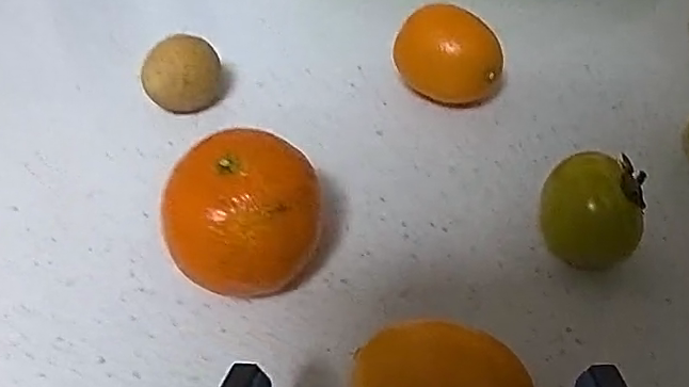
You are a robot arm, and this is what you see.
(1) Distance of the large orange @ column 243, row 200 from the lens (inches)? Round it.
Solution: 6 in
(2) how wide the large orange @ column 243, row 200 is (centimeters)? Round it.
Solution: 4 cm
